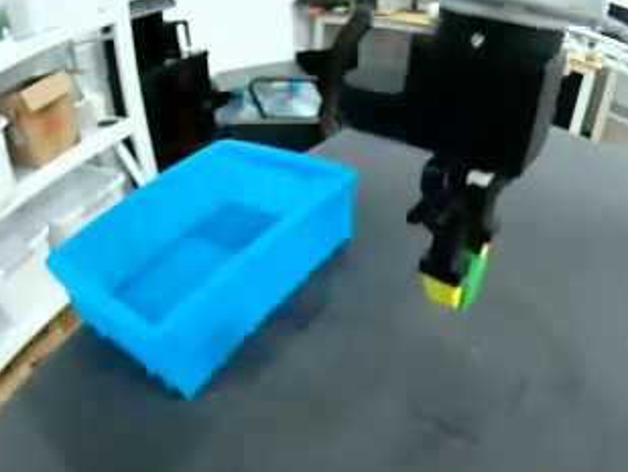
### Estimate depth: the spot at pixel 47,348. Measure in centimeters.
Around 123.2 cm.

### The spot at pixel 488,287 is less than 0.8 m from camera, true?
Yes.

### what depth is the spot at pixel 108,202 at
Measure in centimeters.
Estimated at 138.7 cm.

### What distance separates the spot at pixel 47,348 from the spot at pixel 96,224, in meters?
Roughly 1.198 m in a straight line.

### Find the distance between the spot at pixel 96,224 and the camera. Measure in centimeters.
Approximately 34.5 cm.

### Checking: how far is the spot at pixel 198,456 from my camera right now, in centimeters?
23.5 cm, roughly.

